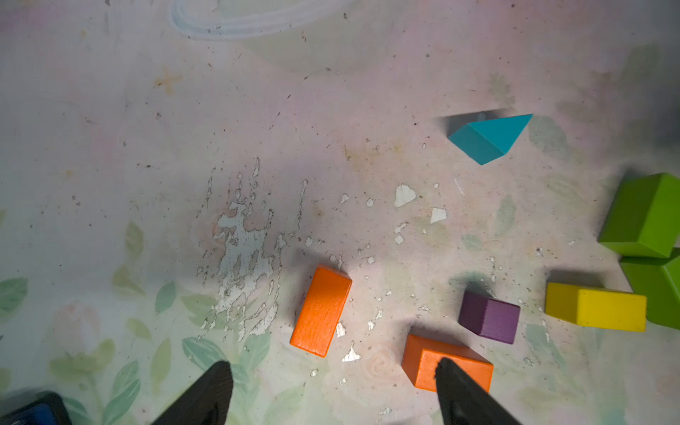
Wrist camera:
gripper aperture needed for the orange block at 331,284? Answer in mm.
~29 millimeters
